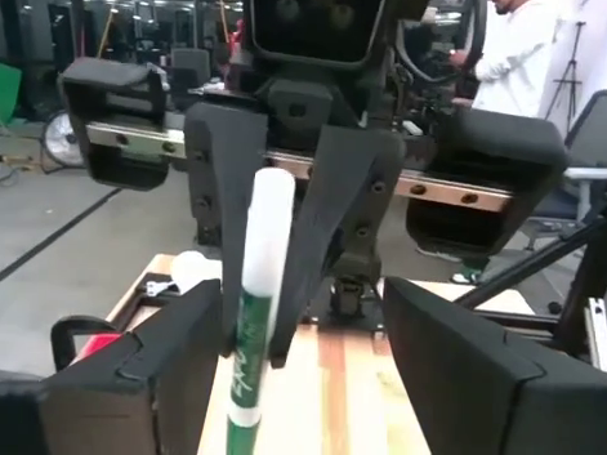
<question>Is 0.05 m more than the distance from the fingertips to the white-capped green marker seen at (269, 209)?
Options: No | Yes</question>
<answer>Yes</answer>
